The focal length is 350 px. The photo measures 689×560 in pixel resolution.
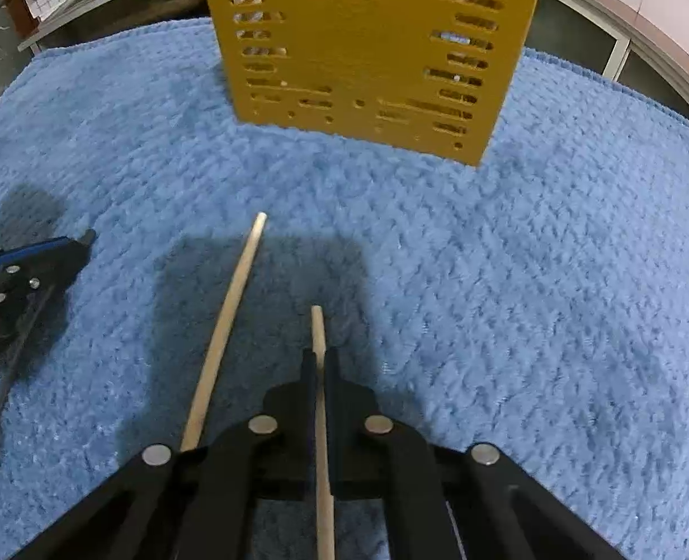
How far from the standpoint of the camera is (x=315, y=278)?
150 millimetres

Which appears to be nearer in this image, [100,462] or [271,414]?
[271,414]

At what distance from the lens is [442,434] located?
123 millimetres

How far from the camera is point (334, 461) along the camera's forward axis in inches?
2.80

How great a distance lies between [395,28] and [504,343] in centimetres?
14.7

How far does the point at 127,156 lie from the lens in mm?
184

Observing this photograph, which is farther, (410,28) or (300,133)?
(300,133)

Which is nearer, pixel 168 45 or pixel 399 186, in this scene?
pixel 399 186

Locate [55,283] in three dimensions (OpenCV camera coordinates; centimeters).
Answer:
(-14.2, 0.3, 12.6)

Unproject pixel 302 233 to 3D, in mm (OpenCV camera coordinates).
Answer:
(-20, -22, 160)

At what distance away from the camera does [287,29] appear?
0.13 metres

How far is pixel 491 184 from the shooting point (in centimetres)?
17.7

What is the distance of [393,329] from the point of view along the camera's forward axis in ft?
0.46

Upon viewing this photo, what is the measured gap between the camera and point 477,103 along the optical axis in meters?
0.15

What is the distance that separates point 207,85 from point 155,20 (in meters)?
0.85

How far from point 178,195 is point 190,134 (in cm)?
5.2

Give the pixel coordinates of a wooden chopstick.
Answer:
(324, 460)

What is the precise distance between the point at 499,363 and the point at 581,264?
3.15 inches

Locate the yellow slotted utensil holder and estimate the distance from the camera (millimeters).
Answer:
(372, 40), 130 millimeters
